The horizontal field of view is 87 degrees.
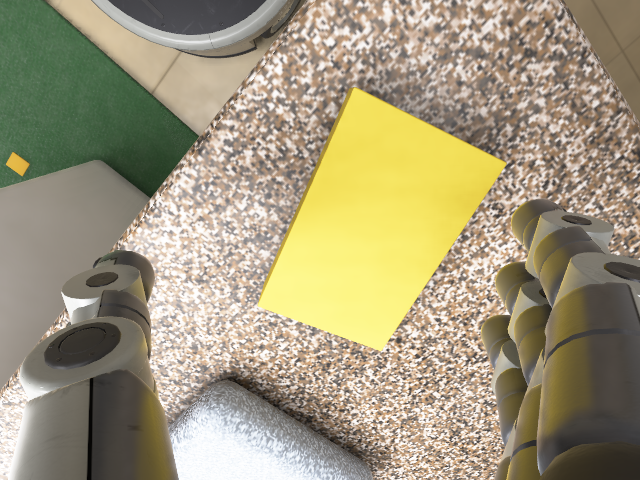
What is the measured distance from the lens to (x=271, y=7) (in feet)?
2.47

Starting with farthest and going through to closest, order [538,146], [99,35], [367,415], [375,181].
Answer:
[99,35], [367,415], [538,146], [375,181]

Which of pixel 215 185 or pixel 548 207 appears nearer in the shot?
pixel 548 207

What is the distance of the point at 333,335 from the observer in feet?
0.85

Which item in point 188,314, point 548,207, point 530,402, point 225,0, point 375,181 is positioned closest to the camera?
point 530,402

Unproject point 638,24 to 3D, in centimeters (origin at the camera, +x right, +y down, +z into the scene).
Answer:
(93.4, -63.2, 98.0)

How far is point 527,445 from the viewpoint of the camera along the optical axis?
0.255ft

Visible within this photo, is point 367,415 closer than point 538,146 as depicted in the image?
No

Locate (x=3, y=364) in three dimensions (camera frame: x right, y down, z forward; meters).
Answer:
(-0.529, 0.208, 0.558)

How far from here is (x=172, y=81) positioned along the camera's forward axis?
3.440 ft

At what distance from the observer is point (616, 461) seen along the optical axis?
0.04m

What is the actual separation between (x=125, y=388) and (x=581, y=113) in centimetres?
25.3

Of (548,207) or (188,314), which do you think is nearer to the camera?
(548,207)

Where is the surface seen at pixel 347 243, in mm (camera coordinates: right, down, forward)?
(16, 2, 195)

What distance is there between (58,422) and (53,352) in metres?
0.02

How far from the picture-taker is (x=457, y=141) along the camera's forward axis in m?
0.17

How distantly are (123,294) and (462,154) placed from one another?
0.549 ft

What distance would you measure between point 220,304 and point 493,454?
0.29 metres

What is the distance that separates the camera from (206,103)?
3.523ft

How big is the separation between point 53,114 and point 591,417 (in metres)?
1.43

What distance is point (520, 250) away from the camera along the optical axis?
0.23 metres

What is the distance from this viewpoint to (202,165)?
0.679 ft

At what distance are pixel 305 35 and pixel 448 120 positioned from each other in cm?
9.3
